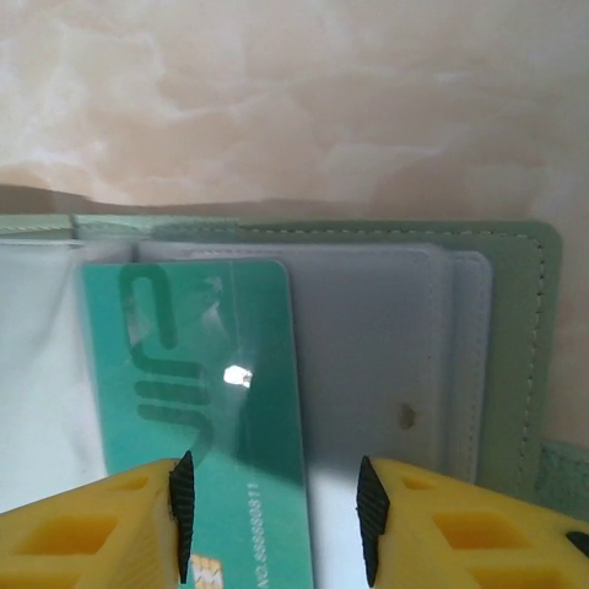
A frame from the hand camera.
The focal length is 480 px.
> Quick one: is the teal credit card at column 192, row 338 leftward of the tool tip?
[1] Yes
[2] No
[1]
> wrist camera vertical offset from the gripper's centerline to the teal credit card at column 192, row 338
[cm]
1.8 cm up
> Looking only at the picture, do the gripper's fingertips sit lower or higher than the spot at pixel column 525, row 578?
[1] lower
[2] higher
[2]
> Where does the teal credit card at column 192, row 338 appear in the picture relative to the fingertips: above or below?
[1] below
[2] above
[2]
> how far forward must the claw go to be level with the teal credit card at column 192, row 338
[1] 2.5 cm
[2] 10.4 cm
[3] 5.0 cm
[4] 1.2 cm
[1]
